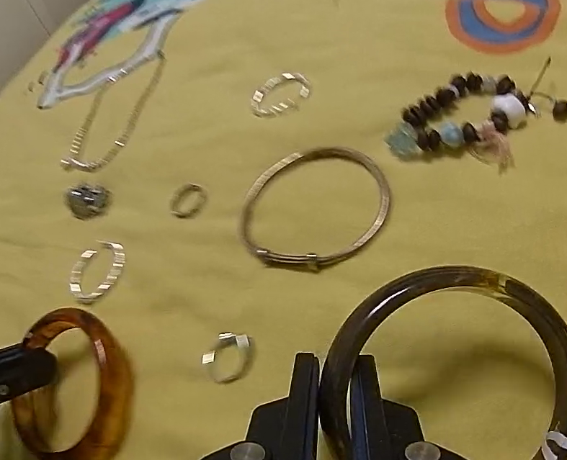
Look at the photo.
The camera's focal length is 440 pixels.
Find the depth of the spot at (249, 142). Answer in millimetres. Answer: 245 millimeters.
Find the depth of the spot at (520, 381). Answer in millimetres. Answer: 119 millimeters.
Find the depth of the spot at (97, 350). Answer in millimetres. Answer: 176 millimeters.
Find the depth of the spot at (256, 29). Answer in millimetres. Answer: 342 millimeters.
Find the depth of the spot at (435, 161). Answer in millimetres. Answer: 186 millimeters.
